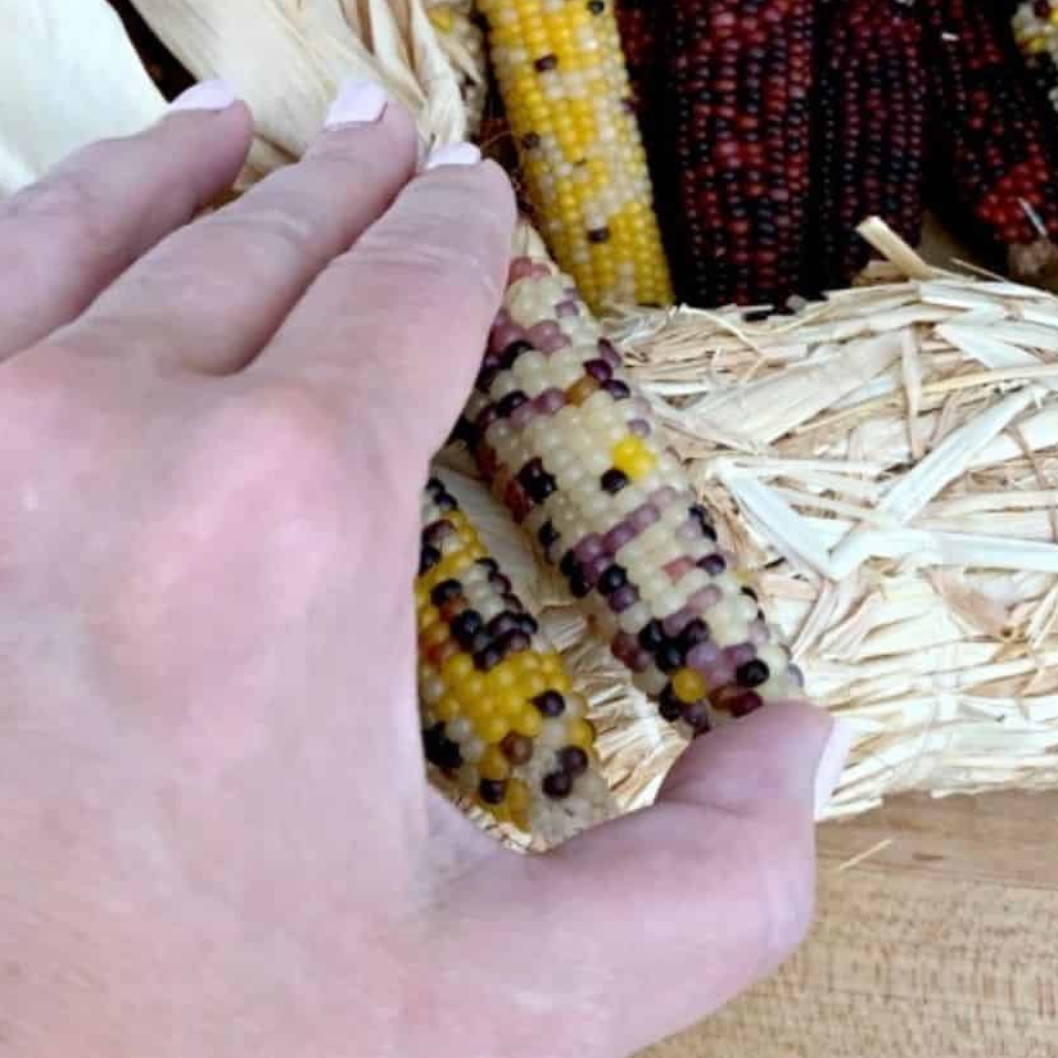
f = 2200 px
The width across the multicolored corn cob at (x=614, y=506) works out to 2.5 centimeters.
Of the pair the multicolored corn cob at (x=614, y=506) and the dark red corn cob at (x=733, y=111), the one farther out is the dark red corn cob.
